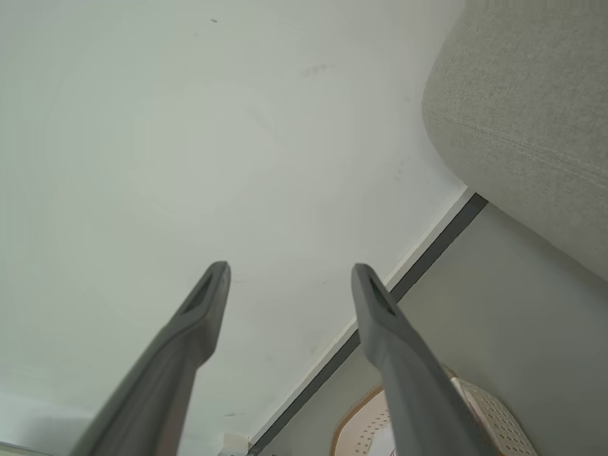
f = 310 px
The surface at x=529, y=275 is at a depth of 51.4 cm.
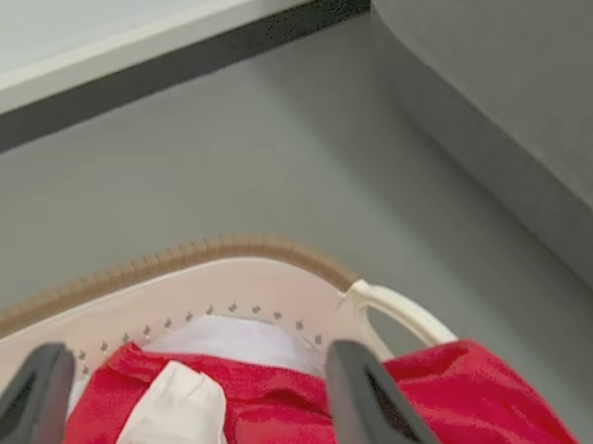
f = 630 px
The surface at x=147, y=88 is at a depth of 59.5 cm.
